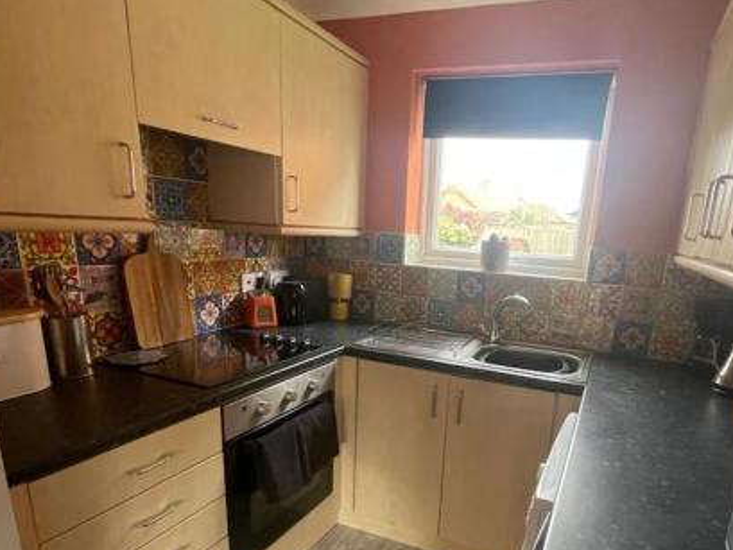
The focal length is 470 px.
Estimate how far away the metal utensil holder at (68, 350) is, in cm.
134.8
